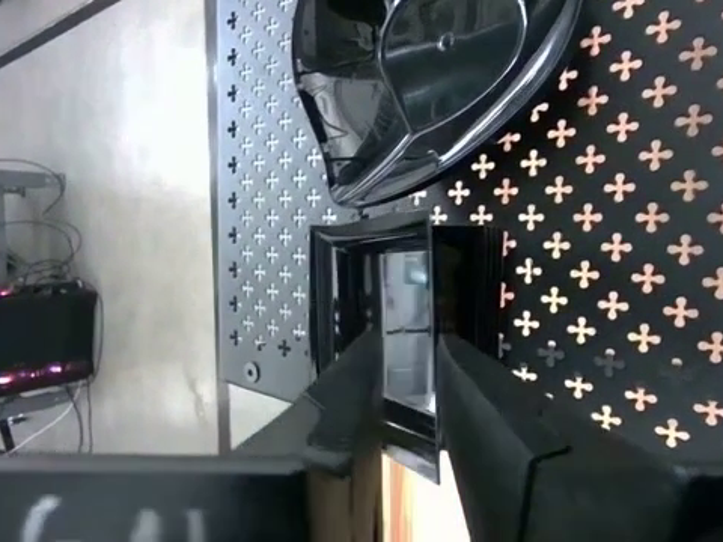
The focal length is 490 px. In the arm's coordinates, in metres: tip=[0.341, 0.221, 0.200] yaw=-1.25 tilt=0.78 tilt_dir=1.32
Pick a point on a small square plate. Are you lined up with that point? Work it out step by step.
Small square plate: pixel (399, 325)
Where the gripper would land, going straight down: (516, 341)
Error right in the picture ≈ -0.028 m
Error up in the picture ≈ 0.005 m
Picture right, in the arm's axes = (cos(yaw), sin(yaw)) = (cos(-1.25), sin(-1.25)) = (0.315, -0.949)
Picture up, in the arm's axes = (-sin(yaw), cos(yaw)) = (0.949, 0.315)
Move = error right × picture right + error up × picture up = -0.028 × (0.315, -0.949) + 0.005 × (0.949, 0.315) = (-0.004, 0.028) m
Target = tip + move = (0.341, 0.221) + (-0.004, 0.028) = (0.337, 0.249) m
Distance to move = √((-0.004)² + 0.028²) = 0.028 m
Lined up (within 0.02 m)? 0.028 ≥ 0.02, so no
